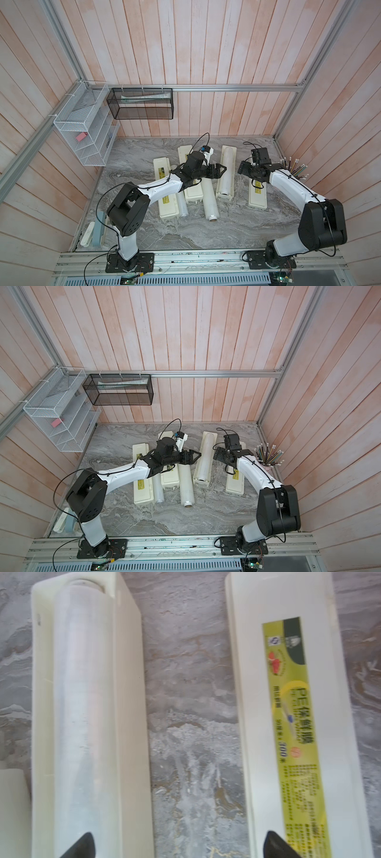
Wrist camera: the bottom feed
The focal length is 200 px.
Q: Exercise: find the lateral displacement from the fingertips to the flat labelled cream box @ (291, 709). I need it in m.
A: Maybe 0.094 m right.
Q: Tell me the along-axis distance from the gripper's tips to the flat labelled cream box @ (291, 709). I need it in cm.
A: Around 9.8 cm forward.
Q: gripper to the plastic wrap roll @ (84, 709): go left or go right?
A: I'd say left.
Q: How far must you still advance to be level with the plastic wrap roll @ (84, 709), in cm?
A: 9.2 cm ahead.
